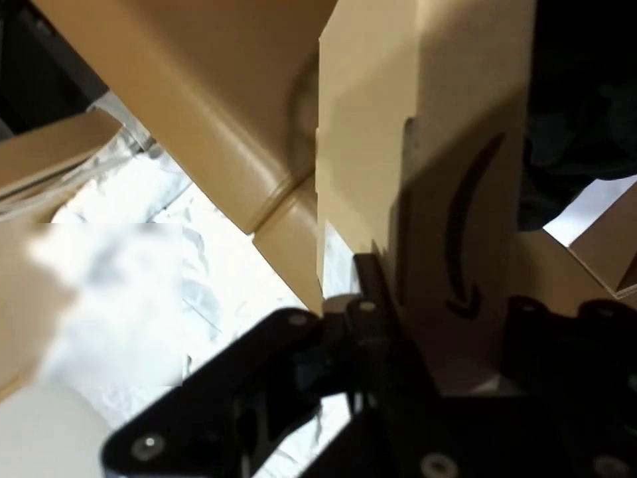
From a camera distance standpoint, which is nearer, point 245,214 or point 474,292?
point 474,292

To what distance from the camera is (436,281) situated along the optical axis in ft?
0.387

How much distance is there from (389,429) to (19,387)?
2.096m

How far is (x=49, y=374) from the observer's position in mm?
1850

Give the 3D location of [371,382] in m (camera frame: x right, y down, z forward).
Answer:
(0.010, 0.028, 0.094)

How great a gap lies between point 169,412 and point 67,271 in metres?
1.005

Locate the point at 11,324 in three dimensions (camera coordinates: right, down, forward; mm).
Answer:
(-799, 222, 1273)

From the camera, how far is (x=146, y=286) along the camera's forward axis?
105.3cm

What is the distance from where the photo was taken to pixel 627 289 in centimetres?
51.4

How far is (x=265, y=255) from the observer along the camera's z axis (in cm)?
61.2

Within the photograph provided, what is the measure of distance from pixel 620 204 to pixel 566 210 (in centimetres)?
10.7

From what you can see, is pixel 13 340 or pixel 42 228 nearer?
pixel 42 228

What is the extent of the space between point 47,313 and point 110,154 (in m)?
0.826

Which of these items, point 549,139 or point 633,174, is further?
point 633,174

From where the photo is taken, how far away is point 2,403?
174.8 cm

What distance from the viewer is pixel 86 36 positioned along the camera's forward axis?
586mm

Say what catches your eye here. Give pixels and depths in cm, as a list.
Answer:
- package [472,166]: 11.1 cm

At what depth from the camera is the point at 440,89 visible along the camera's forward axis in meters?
0.108
